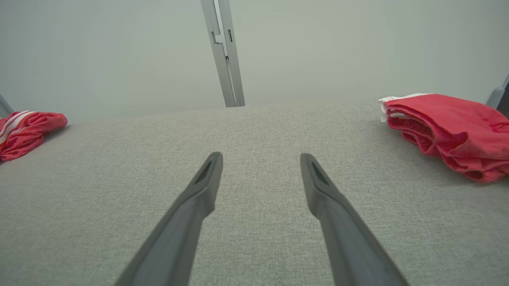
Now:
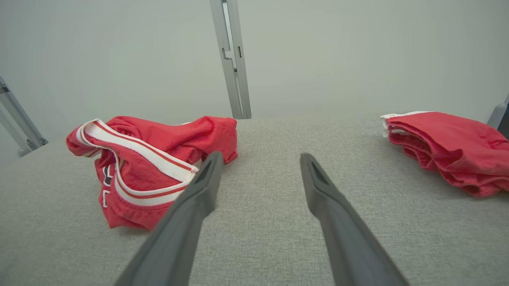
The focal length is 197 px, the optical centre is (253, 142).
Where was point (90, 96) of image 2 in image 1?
[75, 87]
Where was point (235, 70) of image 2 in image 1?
[227, 57]
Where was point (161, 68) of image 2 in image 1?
[148, 54]
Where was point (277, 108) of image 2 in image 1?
[271, 95]
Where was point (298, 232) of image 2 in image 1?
[291, 225]
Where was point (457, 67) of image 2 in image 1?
[456, 49]
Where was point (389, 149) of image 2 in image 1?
[388, 134]
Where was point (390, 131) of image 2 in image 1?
[389, 115]
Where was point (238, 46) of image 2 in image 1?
[229, 29]
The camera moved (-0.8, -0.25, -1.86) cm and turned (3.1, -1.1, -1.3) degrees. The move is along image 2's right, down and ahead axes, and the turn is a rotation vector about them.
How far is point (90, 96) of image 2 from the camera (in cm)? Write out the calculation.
Match in image 1: (75, 87)
Lens distortion: too large to triangulate
Depth by eye ≈ 80.5 cm
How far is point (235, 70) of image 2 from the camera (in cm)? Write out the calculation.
Match in image 1: (227, 57)
Lens distortion: small
Without the rotation = (227, 57) rotated by (-3.1, 1.1, 1.3) degrees = (233, 69)
Shift in x = 233 − 235 = -2 px, too small to triangulate
Depth by eye ≈ 70.4 cm
